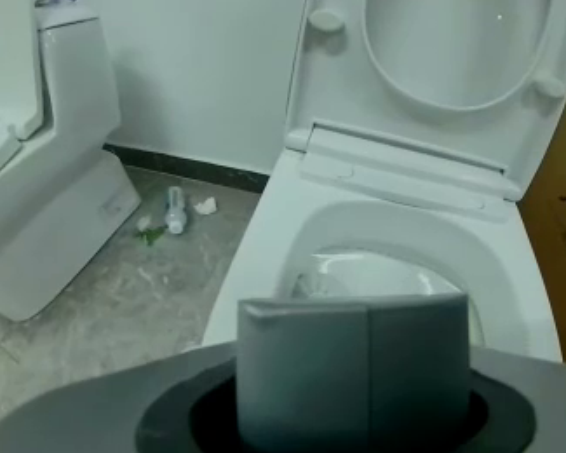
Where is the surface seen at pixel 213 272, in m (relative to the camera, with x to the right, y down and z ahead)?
(-0.198, 0.131, 0.749)

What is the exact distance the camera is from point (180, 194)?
87.6 centimetres

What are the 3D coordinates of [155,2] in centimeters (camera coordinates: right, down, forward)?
(-38.0, -60.2, 56.6)

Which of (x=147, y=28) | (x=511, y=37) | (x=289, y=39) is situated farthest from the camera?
(x=147, y=28)

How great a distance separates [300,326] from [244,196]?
912 millimetres

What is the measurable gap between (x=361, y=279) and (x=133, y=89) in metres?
0.93

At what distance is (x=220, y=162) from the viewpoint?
2.992 feet

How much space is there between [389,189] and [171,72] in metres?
0.75

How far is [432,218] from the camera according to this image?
12.40 inches

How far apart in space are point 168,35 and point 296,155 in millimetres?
624

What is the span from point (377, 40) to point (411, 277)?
36.6 cm

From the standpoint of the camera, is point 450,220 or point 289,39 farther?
point 289,39

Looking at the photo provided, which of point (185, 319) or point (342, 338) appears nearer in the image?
point (342, 338)

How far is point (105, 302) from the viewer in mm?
676

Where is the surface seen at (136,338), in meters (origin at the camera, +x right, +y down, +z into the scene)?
(-0.369, 0.280, 0.615)

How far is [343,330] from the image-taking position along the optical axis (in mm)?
61

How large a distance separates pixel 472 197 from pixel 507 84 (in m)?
0.17

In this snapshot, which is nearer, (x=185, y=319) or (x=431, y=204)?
(x=431, y=204)

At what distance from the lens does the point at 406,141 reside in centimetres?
32.8

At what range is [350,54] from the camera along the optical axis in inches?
10.95

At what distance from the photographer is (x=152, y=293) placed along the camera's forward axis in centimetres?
69.8

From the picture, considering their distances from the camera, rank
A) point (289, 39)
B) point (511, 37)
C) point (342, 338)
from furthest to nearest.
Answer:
point (289, 39) → point (511, 37) → point (342, 338)

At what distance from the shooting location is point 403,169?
1.076 ft
